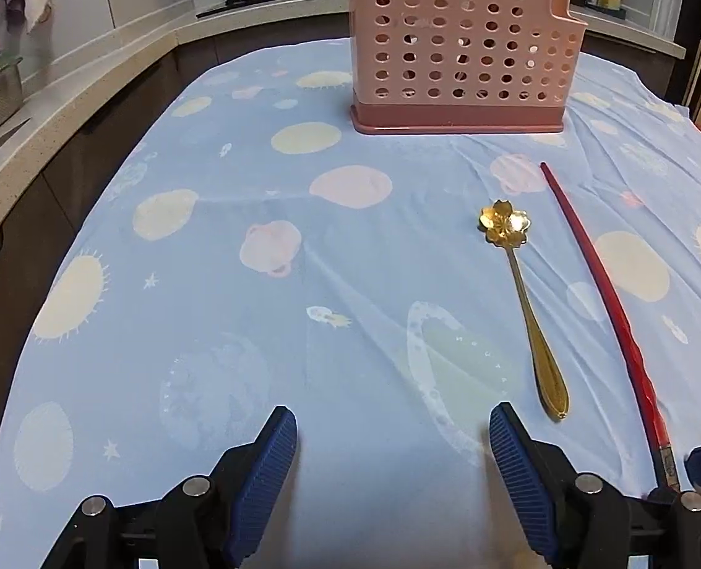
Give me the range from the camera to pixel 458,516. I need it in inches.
around 4.1 inches
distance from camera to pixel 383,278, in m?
around 0.176 meters
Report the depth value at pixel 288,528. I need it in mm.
around 108 millimeters
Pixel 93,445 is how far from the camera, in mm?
around 129 millimeters
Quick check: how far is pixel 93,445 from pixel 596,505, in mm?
around 183 millimeters
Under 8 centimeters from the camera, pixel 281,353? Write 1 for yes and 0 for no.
0
